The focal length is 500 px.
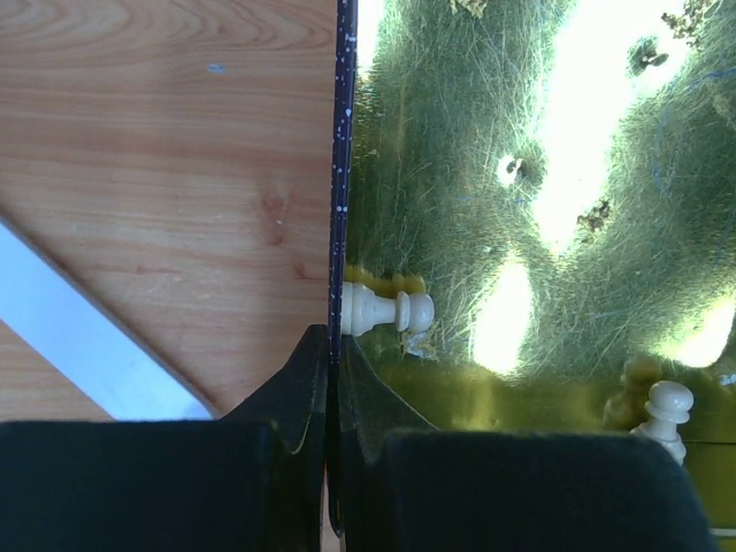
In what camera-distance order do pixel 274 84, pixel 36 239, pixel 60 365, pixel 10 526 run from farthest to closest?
pixel 274 84, pixel 36 239, pixel 60 365, pixel 10 526

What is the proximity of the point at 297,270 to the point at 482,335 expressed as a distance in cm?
11.2

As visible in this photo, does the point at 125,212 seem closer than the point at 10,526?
No

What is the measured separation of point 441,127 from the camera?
0.465 ft

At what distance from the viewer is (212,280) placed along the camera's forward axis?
235 millimetres

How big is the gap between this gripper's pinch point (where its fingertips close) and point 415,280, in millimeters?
32

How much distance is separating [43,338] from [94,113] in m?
0.110

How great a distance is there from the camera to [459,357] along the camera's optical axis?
0.163 m

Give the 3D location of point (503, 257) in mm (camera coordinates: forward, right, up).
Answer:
(154, 41, 6)

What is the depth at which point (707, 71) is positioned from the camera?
141mm

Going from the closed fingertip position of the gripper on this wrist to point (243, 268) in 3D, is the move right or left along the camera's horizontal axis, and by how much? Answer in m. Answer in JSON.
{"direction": "left", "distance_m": 0.050}

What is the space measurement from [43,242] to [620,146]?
23.5cm

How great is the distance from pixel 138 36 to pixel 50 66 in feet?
0.145

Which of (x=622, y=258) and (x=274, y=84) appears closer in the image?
(x=622, y=258)

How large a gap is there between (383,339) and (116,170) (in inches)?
6.34

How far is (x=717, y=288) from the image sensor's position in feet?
0.530

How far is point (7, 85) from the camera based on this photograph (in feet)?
0.729

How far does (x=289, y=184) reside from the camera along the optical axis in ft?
0.813

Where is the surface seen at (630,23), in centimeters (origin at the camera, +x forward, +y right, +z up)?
(13.6, 6.9, 6.7)

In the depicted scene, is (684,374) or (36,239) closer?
(684,374)

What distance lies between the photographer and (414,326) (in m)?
0.147

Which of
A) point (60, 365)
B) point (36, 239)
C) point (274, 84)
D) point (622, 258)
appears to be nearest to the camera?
point (622, 258)

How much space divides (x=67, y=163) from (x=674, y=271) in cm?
25.2

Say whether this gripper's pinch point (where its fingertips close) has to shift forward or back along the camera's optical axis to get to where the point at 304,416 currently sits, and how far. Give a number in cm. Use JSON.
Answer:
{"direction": "back", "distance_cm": 6.7}

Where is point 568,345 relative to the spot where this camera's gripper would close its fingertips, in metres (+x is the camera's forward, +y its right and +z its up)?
(0.016, 0.075, -0.003)

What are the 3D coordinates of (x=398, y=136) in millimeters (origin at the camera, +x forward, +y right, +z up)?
(142, 8, 39)

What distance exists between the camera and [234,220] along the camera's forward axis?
24.0cm
